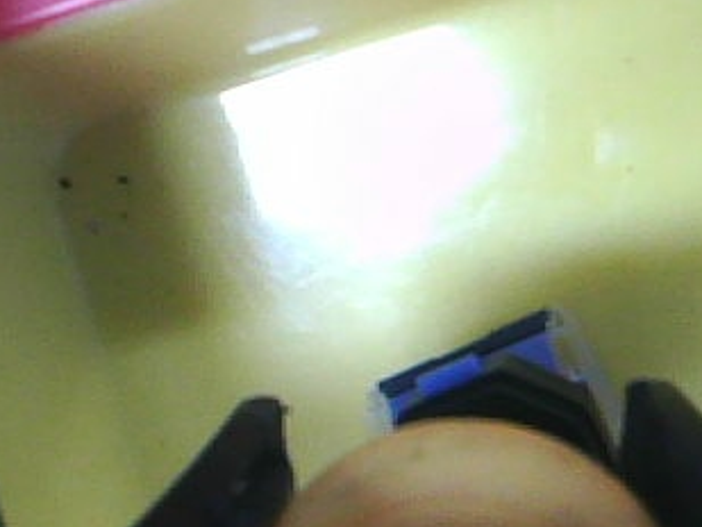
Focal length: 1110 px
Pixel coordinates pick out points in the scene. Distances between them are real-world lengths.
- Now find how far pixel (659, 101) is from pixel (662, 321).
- About 3.3 centimetres.
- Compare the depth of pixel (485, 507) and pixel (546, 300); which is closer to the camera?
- Looks like pixel (485, 507).
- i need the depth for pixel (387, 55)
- 16.7 centimetres or so.
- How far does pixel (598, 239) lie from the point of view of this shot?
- It's 16.5 centimetres away.
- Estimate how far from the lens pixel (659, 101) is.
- Looks like 16.0 centimetres.
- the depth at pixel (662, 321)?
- The camera is 16.5 centimetres from pixel (662, 321).
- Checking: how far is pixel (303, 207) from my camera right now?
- About 17.4 centimetres.
